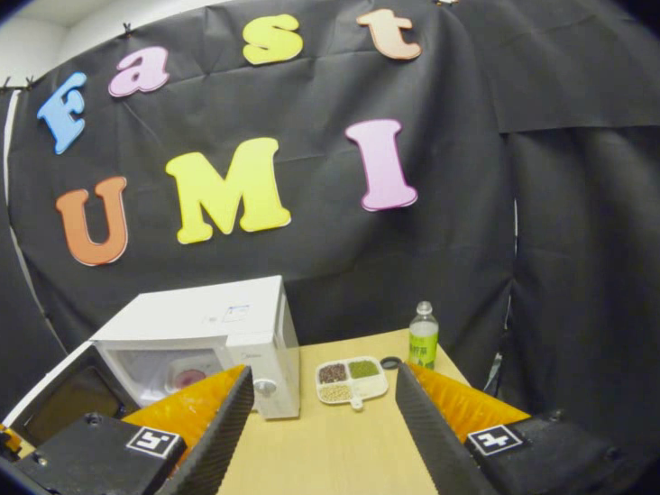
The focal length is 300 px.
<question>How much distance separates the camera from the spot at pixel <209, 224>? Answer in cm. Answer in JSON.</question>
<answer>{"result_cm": 79.3}</answer>
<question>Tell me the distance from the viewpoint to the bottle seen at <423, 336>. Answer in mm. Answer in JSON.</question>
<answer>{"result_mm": 539}</answer>
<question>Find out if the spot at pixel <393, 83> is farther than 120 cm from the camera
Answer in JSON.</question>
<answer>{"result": false}</answer>
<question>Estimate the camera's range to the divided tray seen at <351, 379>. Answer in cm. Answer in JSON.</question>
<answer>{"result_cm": 60.4}</answer>
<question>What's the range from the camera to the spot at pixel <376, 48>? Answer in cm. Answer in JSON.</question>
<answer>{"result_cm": 70.2}</answer>
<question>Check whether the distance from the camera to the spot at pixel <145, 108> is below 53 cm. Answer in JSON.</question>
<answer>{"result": false}</answer>
